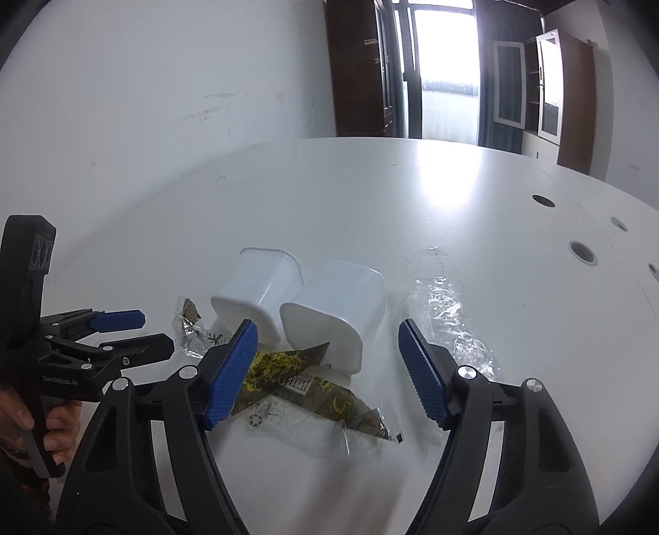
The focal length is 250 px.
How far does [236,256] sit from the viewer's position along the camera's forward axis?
31.4 cm

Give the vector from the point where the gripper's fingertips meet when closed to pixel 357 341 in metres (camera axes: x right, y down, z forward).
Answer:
(0.017, 0.013, 0.016)

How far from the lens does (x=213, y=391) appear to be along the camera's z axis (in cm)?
7.2

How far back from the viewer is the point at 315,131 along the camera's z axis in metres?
1.738

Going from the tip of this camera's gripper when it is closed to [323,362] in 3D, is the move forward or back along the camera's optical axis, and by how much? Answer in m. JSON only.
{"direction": "forward", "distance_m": 0.042}

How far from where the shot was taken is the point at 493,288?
22.1cm

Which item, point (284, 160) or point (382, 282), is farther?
point (284, 160)

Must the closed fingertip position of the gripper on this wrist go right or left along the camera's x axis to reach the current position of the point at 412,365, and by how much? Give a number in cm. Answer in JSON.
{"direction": "right", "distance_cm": 3.7}

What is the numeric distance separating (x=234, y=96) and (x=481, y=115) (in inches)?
107.07

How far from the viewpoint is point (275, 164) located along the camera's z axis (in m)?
0.670

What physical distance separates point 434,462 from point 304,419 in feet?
0.305

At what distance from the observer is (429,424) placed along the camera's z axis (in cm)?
13.2

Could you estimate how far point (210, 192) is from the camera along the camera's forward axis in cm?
55.3

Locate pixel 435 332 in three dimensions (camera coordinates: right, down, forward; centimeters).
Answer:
(8.8, 6.0, 18.9)

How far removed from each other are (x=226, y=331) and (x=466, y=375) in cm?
20.0

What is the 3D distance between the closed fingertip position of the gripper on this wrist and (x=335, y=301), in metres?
0.027

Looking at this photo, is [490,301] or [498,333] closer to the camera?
[498,333]

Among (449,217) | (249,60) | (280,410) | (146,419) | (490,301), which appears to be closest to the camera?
(146,419)

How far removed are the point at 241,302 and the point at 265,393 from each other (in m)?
0.070

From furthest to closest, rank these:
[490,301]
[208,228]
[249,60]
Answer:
1. [249,60]
2. [208,228]
3. [490,301]

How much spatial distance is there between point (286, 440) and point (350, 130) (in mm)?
2329

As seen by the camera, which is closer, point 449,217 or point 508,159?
point 449,217

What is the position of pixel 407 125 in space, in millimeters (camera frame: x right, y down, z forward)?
(991, -1670, 2721)

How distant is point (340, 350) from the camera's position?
6.13 inches

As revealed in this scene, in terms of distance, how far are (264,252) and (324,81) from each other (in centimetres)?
209.1

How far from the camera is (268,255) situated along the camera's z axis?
0.200 metres

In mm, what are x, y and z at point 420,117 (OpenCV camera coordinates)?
(1143, -1762, 2621)
